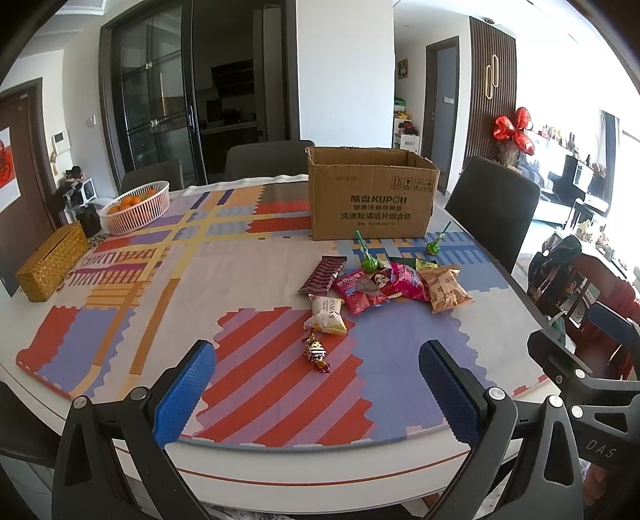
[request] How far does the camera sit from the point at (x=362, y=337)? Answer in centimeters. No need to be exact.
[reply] Roughly 29 centimeters
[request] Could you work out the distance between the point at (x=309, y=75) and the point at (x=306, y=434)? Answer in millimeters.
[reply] Roughly 1635 millimeters
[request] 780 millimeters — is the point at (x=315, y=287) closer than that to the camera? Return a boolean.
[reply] True
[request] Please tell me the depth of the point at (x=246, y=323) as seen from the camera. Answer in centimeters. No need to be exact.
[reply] Roughly 31 centimeters
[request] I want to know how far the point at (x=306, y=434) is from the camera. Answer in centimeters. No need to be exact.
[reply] Roughly 20 centimeters
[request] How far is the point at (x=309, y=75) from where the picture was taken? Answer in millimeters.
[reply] Roughly 1133 millimeters
